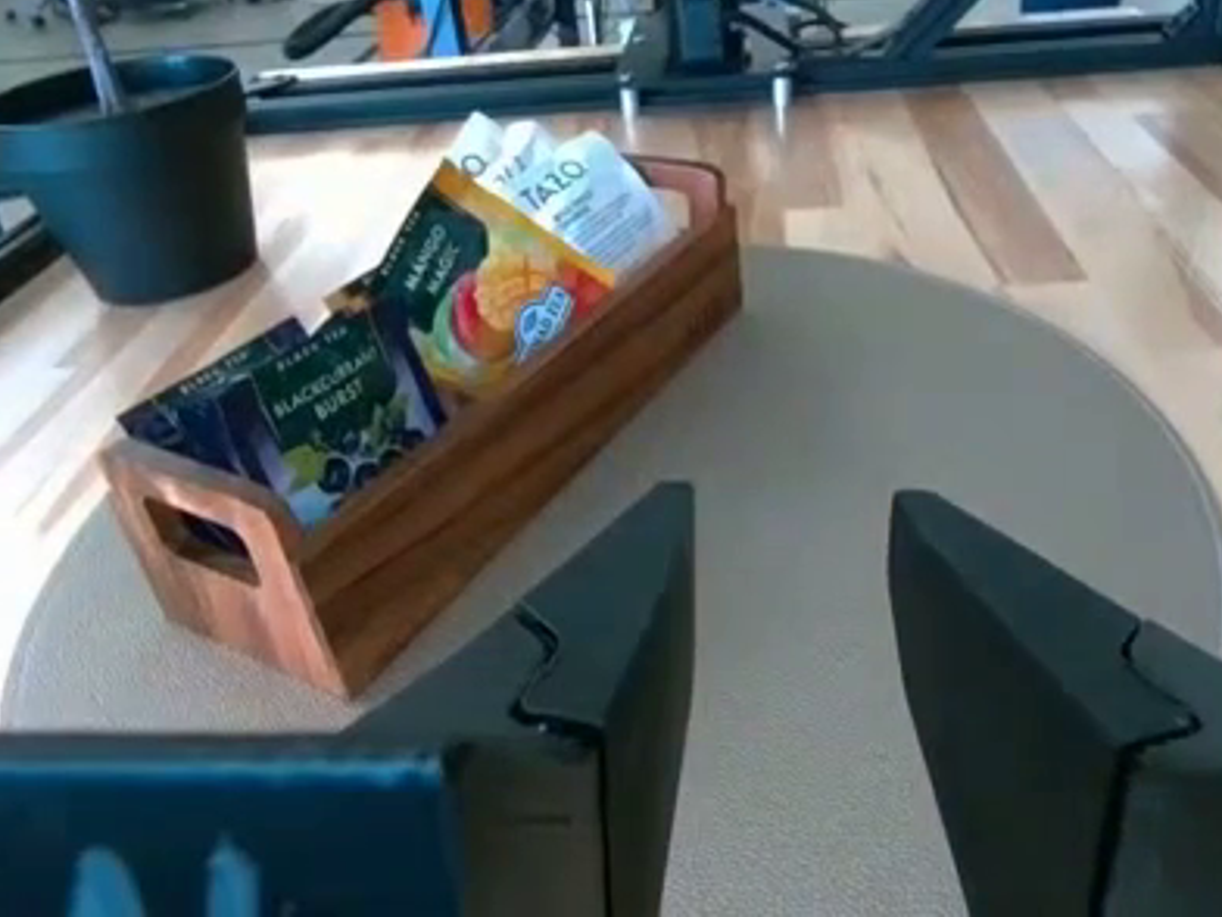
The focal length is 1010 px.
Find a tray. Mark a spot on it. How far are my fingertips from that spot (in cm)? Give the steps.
Where the fingertips would meet: pixel (814, 541), depth ≈ 11.0 cm
Tray: pixel (335, 591), depth ≈ 26.9 cm
Forward = object depth − fingertip depth = 26.9 − 11.0 = 15.9 cm
Right of the fingertips ≈ -11.3 cm
Down from the fingertips ≈ 4.1 cm
Total distance = √(forward² + right² + down²) = √(15.9² + (-11.3)² + 4.1²) = 19.9 cm
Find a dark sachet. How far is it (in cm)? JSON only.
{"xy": [328, 407], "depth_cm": 30.1}
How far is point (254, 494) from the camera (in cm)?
25.1
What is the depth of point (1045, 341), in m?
0.396
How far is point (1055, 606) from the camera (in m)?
0.078
